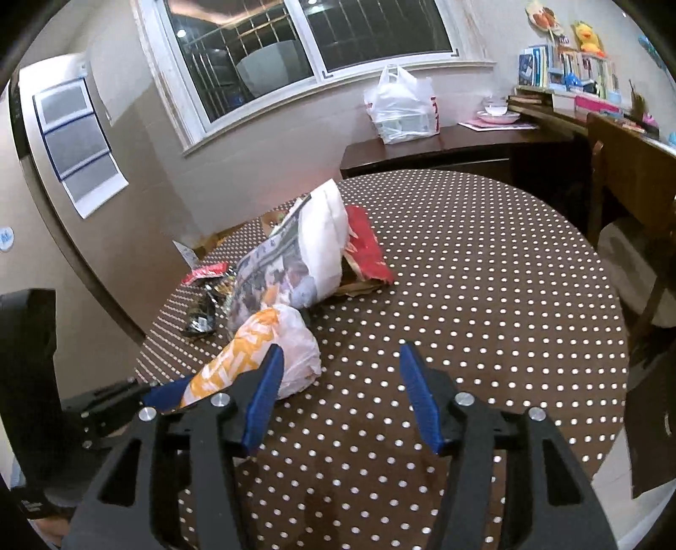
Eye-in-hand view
Point (x=273, y=384) and point (x=206, y=134) differ in depth, and the closer of them is point (x=273, y=384).
The nearer to the camera, of point (x=227, y=394) and point (x=149, y=265), is point (x=227, y=394).
Between point (x=473, y=296) and point (x=217, y=362), the nearer to the camera turns out to be point (x=217, y=362).
Point (x=206, y=134) and point (x=473, y=296) sit about 152.3 centimeters from each other.
Point (x=210, y=369) has a depth from the camera of 15.4 centimeters.
